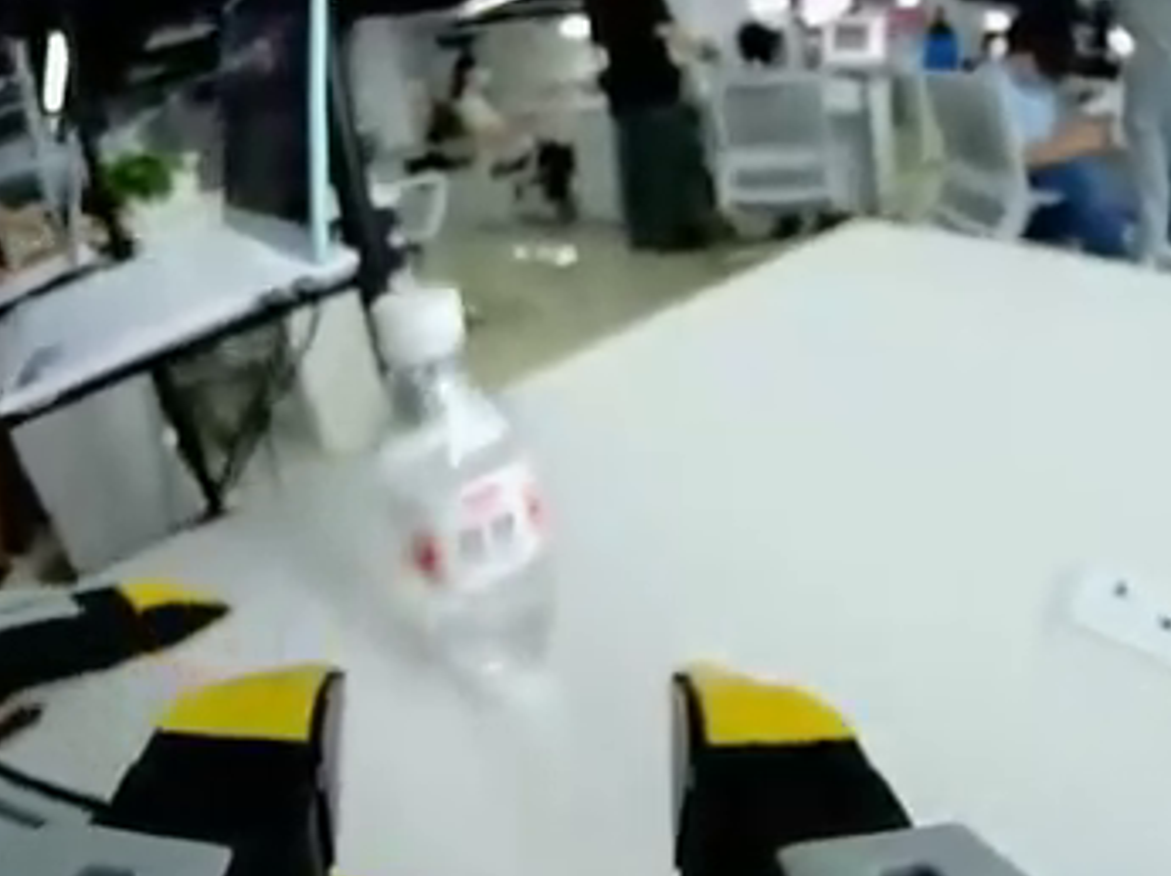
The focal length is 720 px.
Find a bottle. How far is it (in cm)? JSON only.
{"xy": [456, 480], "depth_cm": 26.0}
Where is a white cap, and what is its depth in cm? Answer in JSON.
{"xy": [419, 320], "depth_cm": 25.0}
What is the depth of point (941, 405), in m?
0.43
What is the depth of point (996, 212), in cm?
175.6
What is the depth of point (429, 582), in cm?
27.9
